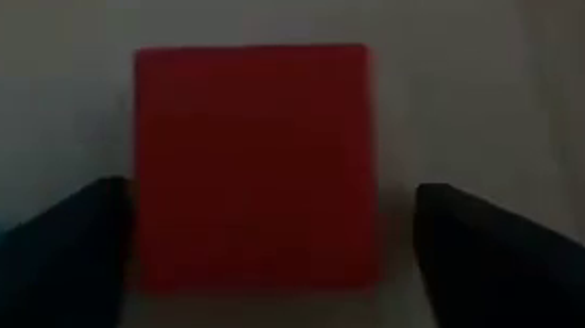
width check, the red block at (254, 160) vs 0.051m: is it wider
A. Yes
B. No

B

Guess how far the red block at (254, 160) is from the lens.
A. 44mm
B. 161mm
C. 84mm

C

